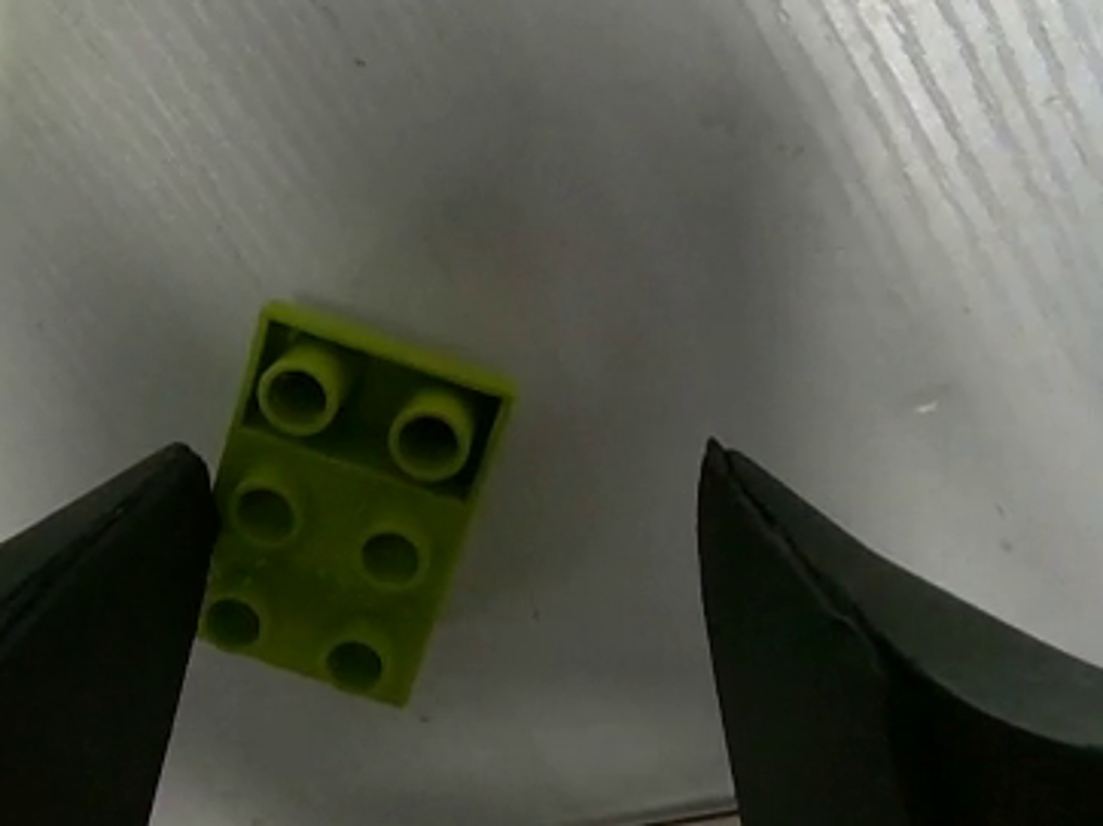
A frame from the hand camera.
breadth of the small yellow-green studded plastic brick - 3.1 cm
